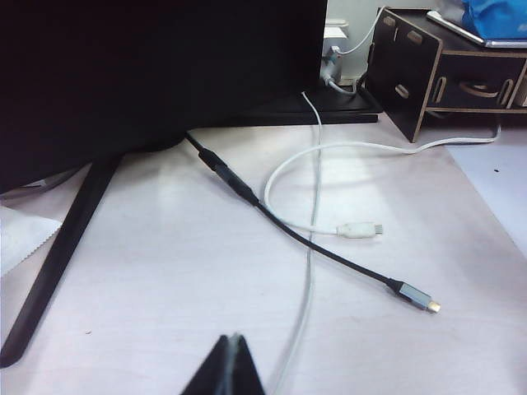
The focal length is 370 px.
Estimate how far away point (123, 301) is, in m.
0.26
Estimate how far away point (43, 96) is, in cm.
26.9
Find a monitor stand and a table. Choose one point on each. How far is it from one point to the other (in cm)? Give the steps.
Monitor stand: pixel (58, 248), depth ~ 29.1 cm
Table: pixel (165, 272), depth ~ 28.3 cm
Difference across the image ~ 8.7 cm
Depth difference = 29.1 - 28.3 = 0.8 cm
Total distance = sqrt(difference across the image**2 + depth difference**2) = sqrt(8.7**2 + 0.8**2) = 8.7 cm
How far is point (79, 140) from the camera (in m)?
0.30
